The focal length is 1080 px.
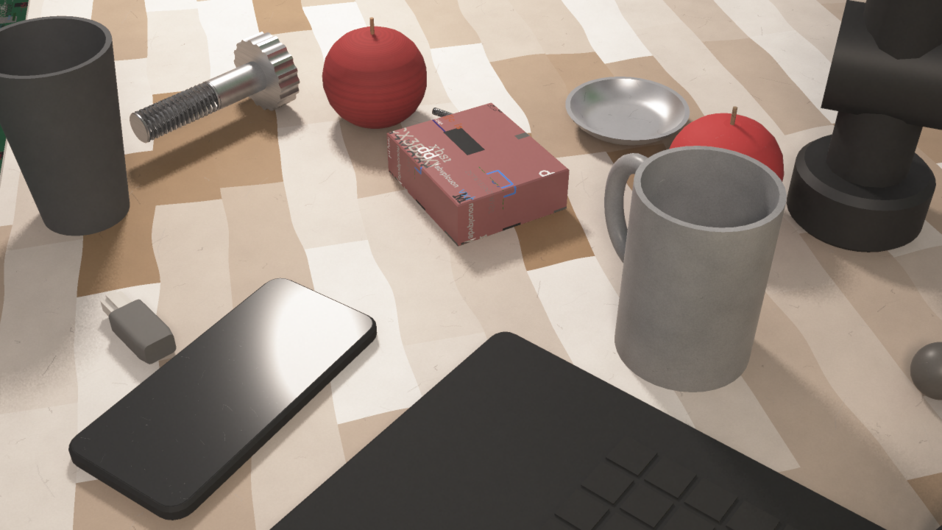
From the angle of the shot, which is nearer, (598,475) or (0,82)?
(598,475)

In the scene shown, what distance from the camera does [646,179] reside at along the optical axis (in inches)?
19.38

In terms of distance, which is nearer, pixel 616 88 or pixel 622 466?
pixel 622 466

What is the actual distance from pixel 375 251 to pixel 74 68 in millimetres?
179

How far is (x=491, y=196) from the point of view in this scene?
58.4 centimetres

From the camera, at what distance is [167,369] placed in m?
0.51

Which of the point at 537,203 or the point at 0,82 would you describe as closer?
the point at 0,82

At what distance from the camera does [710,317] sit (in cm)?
47.8

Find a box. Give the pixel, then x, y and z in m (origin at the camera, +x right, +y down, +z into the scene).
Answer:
(477, 172), at (0.003, -0.051, 0.599)

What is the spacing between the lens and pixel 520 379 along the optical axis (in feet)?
1.63

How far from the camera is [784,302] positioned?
1.831ft

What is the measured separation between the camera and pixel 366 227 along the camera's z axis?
0.61 m

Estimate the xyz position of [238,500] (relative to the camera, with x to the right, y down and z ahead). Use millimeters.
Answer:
(-98, 100, 456)

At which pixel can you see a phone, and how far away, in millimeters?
(221, 397), 491 millimeters

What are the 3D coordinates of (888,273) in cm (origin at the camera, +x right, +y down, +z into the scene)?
(22.3, 0.5, 57.8)

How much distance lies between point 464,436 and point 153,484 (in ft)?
0.43

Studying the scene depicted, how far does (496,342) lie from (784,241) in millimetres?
189

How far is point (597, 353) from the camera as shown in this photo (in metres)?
0.53

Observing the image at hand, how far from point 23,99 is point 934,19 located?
444 mm
